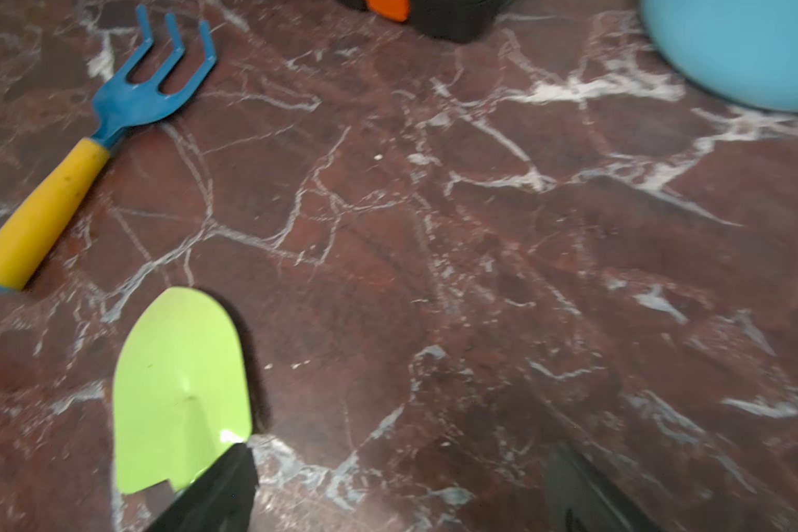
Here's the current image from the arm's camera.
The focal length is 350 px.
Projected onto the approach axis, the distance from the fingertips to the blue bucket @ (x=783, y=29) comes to 0.139 m.
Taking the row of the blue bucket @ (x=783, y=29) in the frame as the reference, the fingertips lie below it.
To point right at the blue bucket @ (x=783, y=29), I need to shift 0.187 m right and 0.106 m up.
